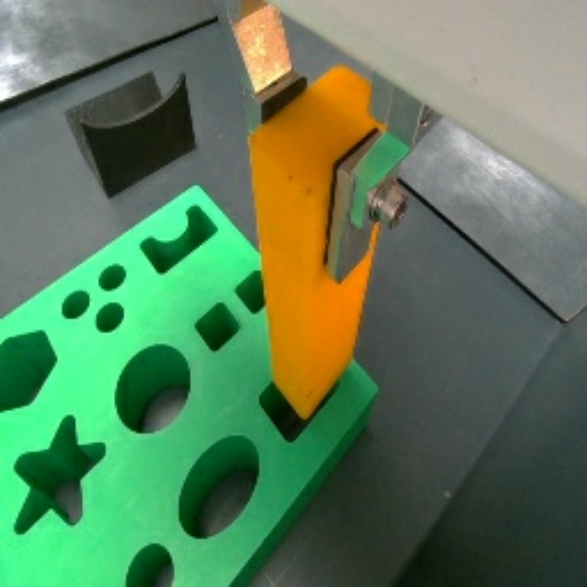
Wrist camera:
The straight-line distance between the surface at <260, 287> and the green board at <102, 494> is 6.6 inches.
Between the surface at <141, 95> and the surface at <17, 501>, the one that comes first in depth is the surface at <17, 501>.
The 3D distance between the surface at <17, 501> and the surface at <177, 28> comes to 23.1 inches.
